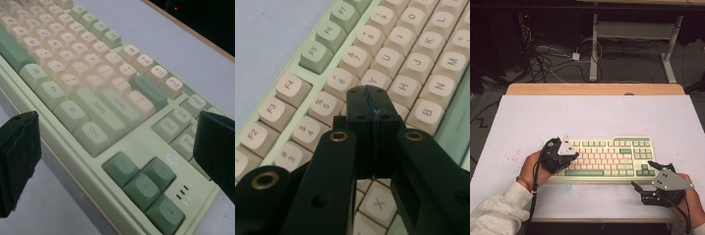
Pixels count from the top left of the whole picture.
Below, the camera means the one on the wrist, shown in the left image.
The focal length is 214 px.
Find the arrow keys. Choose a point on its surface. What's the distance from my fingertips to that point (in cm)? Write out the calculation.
Where the fingertips would meet: at (117, 129), depth: about 11.2 cm
Arrow keys: at (145, 188), depth: about 12.8 cm
Ahead = object depth - fingertip depth = 12.8 - 11.2 = 1.6 cm
Right of the fingertips: about 1.8 cm
Down from the fingertips: about 3.6 cm
Total distance = sqrt(ahead^2 + right^2 + down^2) = sqrt(1.6^2 + 1.8^2 + 3.6^2) = 4.3 cm
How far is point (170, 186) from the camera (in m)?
0.142
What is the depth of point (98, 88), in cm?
17.8
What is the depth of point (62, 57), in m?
0.190
